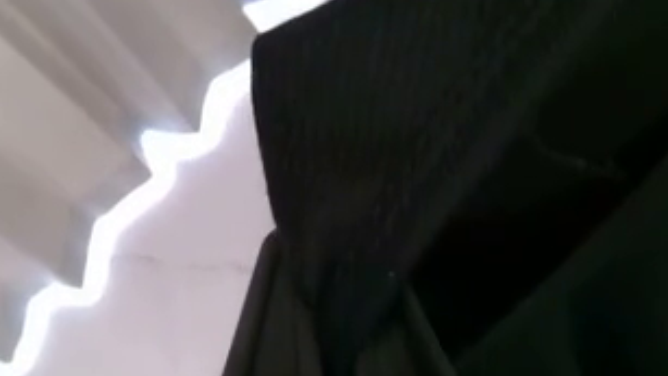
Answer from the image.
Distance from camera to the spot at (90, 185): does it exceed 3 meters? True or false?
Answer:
False
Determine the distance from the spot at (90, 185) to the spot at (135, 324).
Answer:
0.28 meters
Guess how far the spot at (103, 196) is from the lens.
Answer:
1.39 meters
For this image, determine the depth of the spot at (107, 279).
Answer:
1.36 meters
